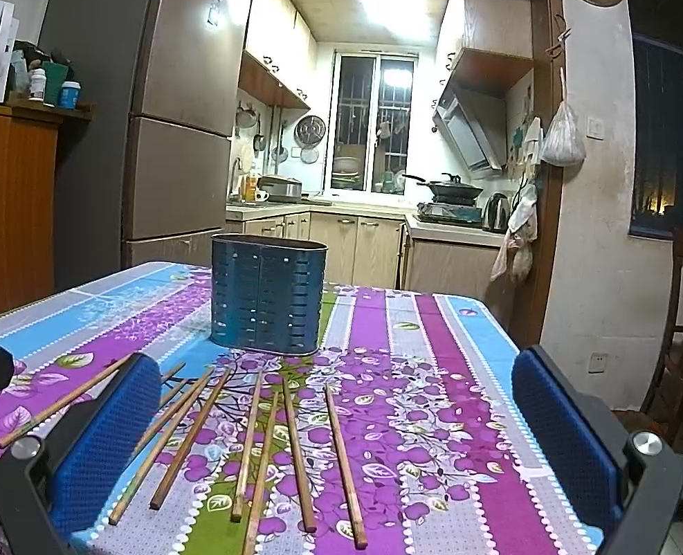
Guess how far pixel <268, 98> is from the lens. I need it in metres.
3.272
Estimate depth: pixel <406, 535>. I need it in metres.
0.250
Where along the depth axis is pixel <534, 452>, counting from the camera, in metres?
0.349
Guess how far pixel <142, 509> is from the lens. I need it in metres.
0.240
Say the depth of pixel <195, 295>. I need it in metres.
0.752
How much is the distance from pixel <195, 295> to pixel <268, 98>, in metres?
2.958
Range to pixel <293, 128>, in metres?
3.733
